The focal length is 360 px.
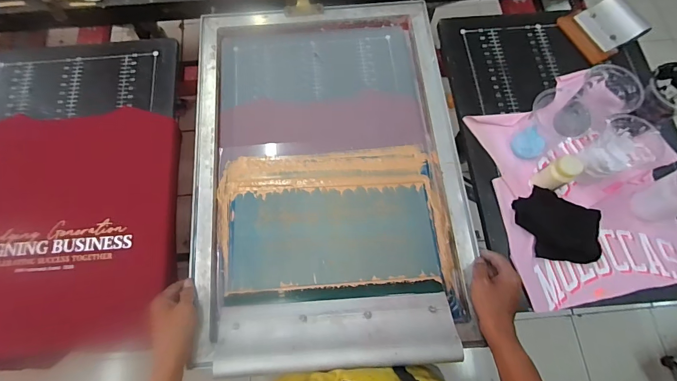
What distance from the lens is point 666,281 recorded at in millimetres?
616

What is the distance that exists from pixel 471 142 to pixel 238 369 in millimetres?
542

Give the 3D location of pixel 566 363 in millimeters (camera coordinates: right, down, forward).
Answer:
(790, 605, 1317)

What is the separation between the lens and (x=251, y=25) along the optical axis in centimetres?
73.3

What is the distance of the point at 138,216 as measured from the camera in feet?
2.031

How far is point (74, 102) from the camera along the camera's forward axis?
0.684m

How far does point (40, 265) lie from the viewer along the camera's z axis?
1.887ft

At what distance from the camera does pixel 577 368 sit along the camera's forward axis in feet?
4.240

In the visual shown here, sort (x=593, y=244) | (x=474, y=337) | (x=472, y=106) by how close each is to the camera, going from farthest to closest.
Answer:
(x=472, y=106)
(x=593, y=244)
(x=474, y=337)

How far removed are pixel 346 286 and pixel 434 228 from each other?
181mm

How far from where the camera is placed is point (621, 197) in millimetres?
648

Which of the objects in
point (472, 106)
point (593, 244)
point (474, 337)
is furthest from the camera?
point (472, 106)

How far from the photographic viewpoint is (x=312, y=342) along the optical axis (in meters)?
0.525

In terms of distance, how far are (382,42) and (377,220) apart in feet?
1.221

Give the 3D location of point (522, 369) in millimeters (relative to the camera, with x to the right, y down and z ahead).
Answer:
(233, 227, 478)

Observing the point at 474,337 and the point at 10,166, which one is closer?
the point at 474,337

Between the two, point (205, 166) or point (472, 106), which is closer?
point (205, 166)

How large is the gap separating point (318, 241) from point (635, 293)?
20.41 inches

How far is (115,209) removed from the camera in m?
0.622

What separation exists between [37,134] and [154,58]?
26.5 centimetres

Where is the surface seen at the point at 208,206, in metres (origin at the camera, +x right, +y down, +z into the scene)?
(-0.222, 0.027, 0.601)

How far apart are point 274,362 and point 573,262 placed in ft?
1.640
